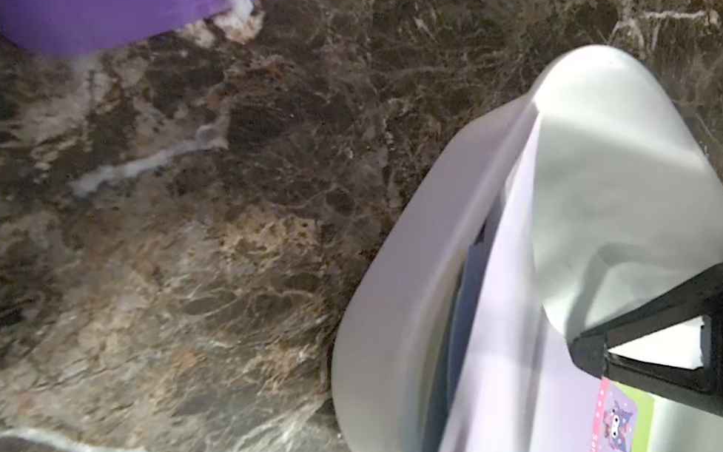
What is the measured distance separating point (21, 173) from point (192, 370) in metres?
0.066

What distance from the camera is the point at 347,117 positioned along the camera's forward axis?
7.28 inches

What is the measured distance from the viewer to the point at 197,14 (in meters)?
0.158

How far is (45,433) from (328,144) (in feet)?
0.359

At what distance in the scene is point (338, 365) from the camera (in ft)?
0.533

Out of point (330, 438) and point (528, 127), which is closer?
point (528, 127)

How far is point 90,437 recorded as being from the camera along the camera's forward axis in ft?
0.475

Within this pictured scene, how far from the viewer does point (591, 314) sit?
0.233 m

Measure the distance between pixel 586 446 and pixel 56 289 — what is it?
215 mm

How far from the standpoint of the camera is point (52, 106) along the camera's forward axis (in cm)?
14.5

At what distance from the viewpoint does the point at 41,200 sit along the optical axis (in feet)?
0.467

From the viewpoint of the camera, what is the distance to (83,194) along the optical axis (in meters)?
0.147

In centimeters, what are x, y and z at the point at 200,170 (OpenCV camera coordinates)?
(-4.7, -1.6, 16.1)

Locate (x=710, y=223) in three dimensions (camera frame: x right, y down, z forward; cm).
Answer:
(15.2, -0.1, 19.6)

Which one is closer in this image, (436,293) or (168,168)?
(436,293)

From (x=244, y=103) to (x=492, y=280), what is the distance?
97 millimetres

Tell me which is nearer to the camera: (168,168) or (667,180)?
(168,168)
